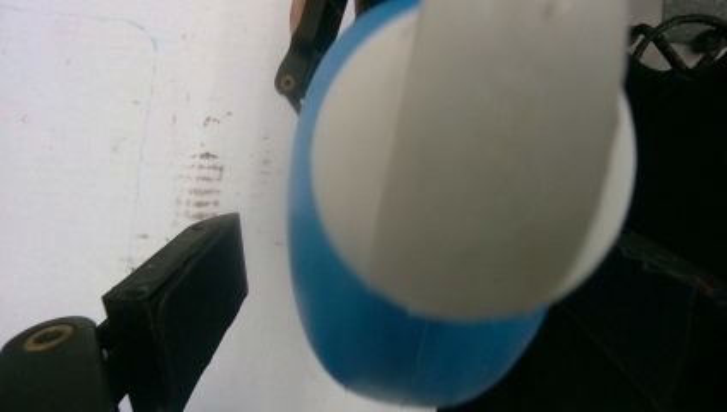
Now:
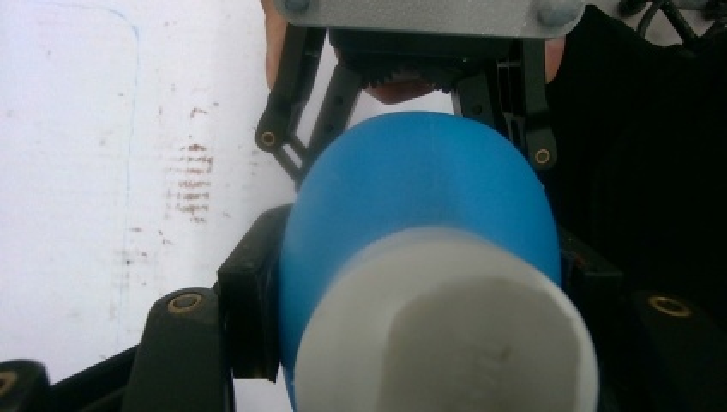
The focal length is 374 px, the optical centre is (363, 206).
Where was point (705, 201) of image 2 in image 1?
[710, 217]
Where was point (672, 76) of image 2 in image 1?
[672, 97]
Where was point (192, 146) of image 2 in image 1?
[204, 154]
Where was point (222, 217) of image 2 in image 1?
hidden
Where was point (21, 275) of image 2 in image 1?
[23, 281]
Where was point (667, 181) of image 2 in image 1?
[671, 197]
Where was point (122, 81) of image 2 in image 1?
[138, 90]
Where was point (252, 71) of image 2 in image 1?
[266, 82]
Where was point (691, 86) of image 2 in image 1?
[691, 107]
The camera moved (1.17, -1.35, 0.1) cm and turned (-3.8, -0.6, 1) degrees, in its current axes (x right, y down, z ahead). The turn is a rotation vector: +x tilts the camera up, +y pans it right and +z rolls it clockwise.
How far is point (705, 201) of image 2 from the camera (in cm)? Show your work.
In image 1: (710, 217)
Lens distortion: small
With the camera's turn undone = (710, 217) rotated by (3.8, 0.6, -1) degrees = (718, 186)
Shift in y = 186 − 201 = -15 px
Pixels from centre = 186 − 206 = -20 px
Depth = (focal length × move down − pixels from centre × move ahead) / shift = (374 × (-1.35) − (-20) × 0.1) / (-15) = (-504.9 − (-2)) / (-15) = -502.9 / (-15) = 33.5 cm
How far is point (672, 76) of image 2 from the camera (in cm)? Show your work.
In image 1: (672, 97)
Lens distortion: small
With the camera's turn undone = (672, 97) rotated by (3.8, 0.6, -1) degrees = (684, 63)
Shift in y = 63 − 76 = -13 px
Pixels from centre = 63 − 206 = -143 px
Depth = (focal length × move down − pixels from centre × move ahead) / shift = (374 × (-1.35) − (-143) × 0.1) / (-13) = (-504.9 − (-14.3)) / (-13) = -490.6 / (-13) = 37.7 cm
